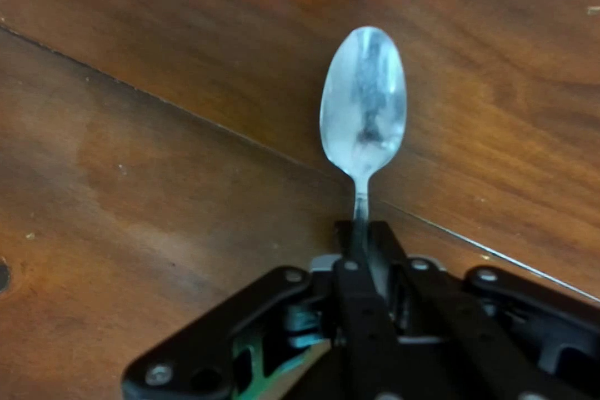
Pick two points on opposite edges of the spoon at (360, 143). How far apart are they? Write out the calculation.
Actual size ≈ 3.0 cm
Endpoints: (321, 139), (398, 148)
Apparent size = sqrt((398 - 321)^2 + (148 - 139)^2) = 78 px
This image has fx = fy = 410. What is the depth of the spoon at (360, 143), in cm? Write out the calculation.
Distance = focal length * actual size / apparent size = 410 * 3.0 / 78 = 15.8 cm
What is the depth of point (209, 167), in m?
0.173
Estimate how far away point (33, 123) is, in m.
0.163
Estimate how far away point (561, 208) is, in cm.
19.2
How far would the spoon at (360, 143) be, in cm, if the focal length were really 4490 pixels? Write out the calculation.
Distance = focal length * actual size / apparent size = 4490 * 3.0 / 78 = 172.7 cm
